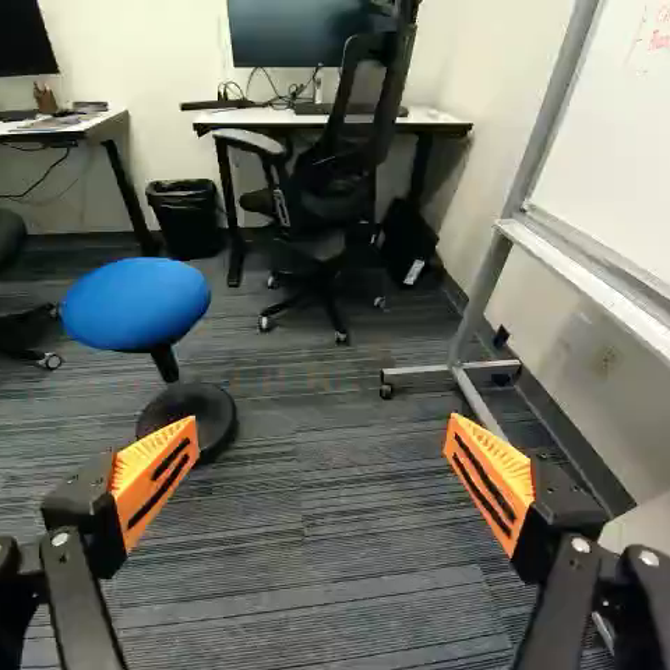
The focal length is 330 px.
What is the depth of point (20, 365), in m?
1.389
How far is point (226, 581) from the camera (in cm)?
83.3
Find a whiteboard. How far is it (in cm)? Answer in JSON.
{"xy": [644, 173], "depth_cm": 55.5}
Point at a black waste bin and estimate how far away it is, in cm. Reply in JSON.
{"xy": [184, 203], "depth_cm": 187.5}
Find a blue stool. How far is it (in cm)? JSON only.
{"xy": [136, 306], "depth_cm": 71.2}
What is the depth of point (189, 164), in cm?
192.4
